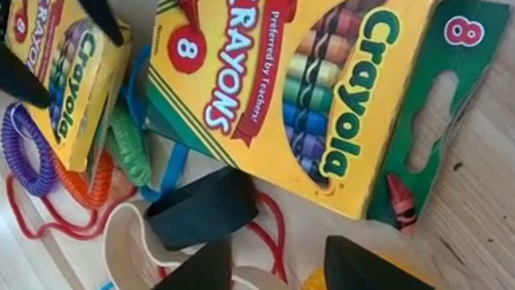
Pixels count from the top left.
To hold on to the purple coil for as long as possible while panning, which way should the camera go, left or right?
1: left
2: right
1: left
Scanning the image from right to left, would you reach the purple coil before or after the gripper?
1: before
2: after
2: after
